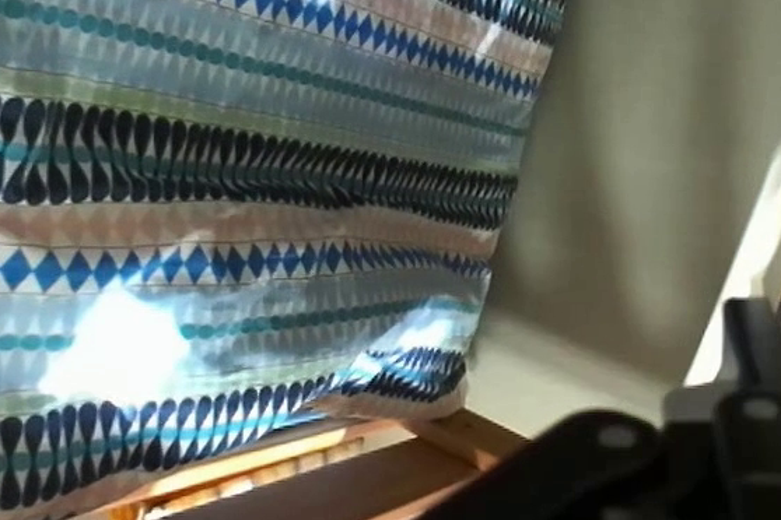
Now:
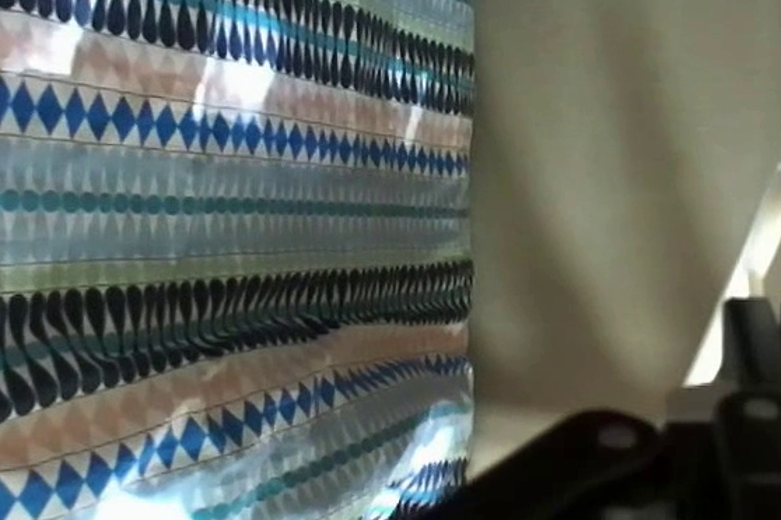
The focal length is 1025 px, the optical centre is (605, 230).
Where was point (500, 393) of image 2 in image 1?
[515, 305]
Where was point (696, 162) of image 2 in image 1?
[751, 145]
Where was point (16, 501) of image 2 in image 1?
[31, 272]
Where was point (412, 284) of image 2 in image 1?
[449, 184]
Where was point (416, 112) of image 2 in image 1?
[494, 30]
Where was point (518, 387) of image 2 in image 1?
[534, 305]
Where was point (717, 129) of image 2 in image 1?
[779, 119]
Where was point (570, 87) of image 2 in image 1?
[656, 43]
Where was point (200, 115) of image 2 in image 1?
out of view
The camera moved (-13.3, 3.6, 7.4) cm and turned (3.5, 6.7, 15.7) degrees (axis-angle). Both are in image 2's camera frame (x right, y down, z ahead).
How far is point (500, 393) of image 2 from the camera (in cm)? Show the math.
In image 1: (515, 305)
Lens distortion: small
Corrected for the turn = (515, 305) rotated by (-3.5, -6.7, -15.7) degrees = (426, 408)
Shift in x = 426 - 500 = -74 px
Pixels from centre = 426 - 605 = -179 px
Depth = (focal length · move right - pixels from centre · move ahead) / shift = (1025 · (-13.3) - (-179) · 7.4) / (-74) = (-13632.5 - (-1324.6)) / (-74) = -12307.9 / (-74) = 166.3 cm
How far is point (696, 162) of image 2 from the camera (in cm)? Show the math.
In image 1: (751, 145)
Lens distortion: small
Corrected for the turn = (751, 145) rotated by (-3.5, -6.7, -15.7) degrees = (612, 188)
Shift in x = 612 - 696 = -84 px
Pixels from centre = 612 - 605 = 7 px
Depth = (focal length · move right - pixels from centre · move ahead) / shift = (1025 · (-13.3) - 7 · 7.4) / (-84) = (-13632.5 - 51.8) / (-84) = -13684.3 / (-84) = 162.9 cm
